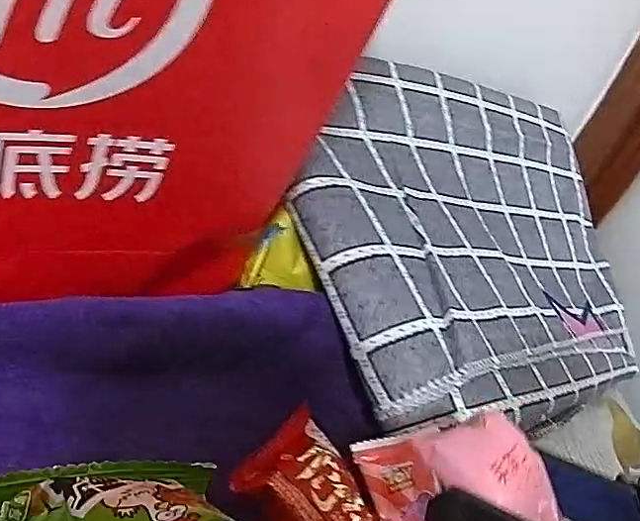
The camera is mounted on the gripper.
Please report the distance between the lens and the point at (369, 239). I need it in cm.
28.4 cm, roughly.
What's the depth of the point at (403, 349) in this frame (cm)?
About 26.1 cm.
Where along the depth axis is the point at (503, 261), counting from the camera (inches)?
About 14.7 in from the camera.
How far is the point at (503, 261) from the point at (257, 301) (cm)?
Close to 18.2 cm.
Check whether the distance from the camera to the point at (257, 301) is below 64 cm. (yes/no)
Yes.
